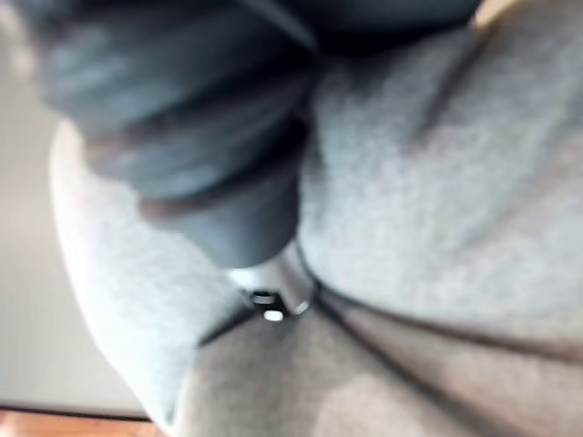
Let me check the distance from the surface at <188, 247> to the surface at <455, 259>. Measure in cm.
approx. 7 cm
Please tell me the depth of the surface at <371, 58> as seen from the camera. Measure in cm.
approx. 7 cm
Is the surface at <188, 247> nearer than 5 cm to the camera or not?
no
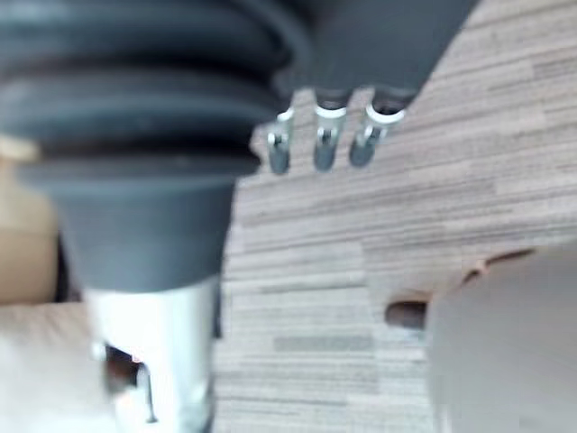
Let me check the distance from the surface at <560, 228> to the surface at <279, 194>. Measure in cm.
approx. 53 cm
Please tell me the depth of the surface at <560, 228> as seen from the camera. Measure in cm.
approx. 47 cm
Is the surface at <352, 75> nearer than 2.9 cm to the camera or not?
no
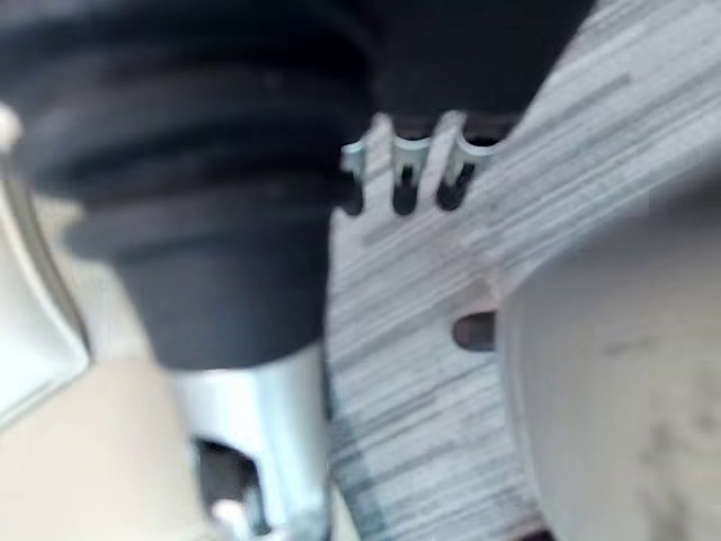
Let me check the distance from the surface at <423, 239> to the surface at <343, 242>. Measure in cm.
approx. 16 cm
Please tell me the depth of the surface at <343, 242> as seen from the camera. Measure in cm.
approx. 68 cm
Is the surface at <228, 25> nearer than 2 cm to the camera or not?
no
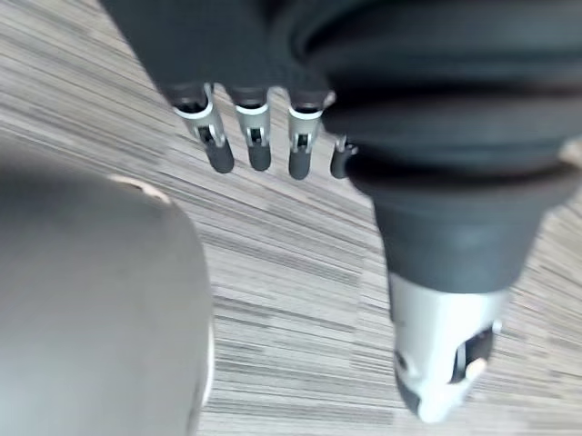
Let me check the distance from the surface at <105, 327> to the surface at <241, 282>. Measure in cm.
approx. 55 cm
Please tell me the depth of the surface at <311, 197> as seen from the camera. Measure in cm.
approx. 75 cm
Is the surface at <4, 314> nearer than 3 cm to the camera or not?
no
